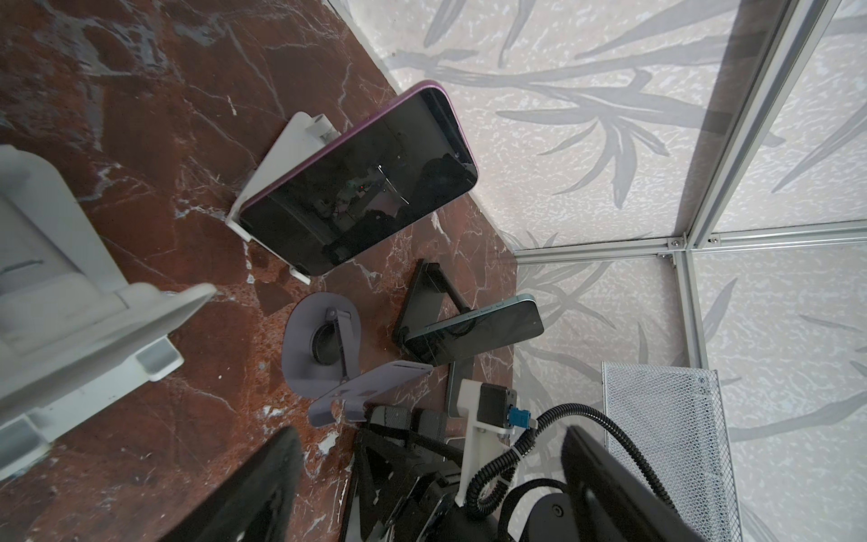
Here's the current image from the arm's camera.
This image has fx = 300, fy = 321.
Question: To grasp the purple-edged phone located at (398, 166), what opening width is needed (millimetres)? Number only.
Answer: 69

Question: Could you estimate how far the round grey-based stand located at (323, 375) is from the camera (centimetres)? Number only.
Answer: 26.3

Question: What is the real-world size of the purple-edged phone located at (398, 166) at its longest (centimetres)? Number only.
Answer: 14.4

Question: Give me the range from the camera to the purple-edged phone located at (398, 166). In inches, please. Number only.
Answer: 7.2

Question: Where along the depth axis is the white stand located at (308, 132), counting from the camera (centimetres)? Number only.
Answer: 25.1

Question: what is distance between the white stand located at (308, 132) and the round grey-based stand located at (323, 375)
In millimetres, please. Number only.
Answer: 192

